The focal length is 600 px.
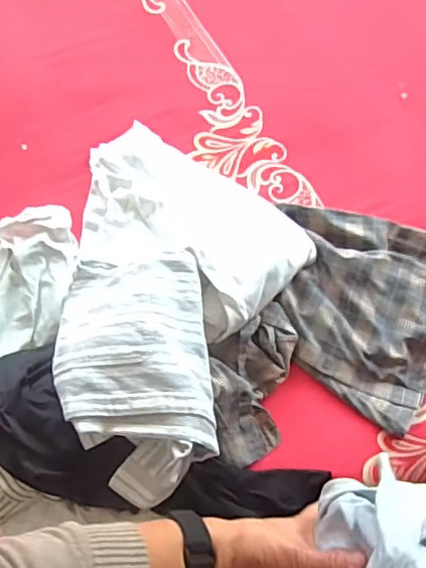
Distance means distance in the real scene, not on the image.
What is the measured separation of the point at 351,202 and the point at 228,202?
0.203m

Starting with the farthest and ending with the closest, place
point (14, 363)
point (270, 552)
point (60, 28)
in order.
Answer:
point (60, 28) → point (14, 363) → point (270, 552)

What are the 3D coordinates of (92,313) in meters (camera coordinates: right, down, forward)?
(-0.168, 0.042, 0.820)

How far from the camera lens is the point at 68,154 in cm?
107.5

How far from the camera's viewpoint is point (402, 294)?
0.956 m

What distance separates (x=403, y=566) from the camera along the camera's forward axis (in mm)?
350

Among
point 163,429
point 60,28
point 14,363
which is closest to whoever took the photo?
point 163,429

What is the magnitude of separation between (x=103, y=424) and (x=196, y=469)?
0.162m

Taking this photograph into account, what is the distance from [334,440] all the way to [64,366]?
0.412 meters

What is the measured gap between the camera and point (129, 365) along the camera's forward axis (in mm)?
765

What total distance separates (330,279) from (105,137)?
1.533 feet

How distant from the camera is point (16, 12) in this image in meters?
1.219

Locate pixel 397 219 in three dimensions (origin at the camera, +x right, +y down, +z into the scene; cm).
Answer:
(29.1, -9.7, 103.4)

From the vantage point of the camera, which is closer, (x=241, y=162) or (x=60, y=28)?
(x=241, y=162)

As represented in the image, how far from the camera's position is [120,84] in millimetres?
1154

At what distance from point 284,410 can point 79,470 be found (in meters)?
0.323

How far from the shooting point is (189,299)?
2.783 feet

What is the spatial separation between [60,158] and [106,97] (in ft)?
0.497

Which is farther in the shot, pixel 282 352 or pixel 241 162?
pixel 241 162

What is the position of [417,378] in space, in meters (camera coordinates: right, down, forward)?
(0.304, 0.145, 0.929)

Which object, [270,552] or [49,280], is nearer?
[270,552]

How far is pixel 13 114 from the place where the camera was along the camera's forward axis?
1123 millimetres

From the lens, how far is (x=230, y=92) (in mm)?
1146
